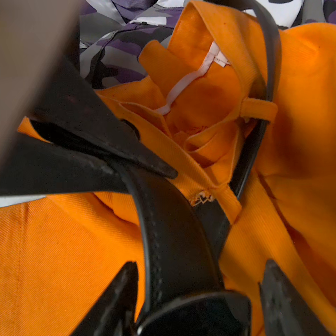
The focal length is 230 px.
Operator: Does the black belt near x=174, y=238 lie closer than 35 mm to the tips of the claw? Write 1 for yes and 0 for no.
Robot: 1
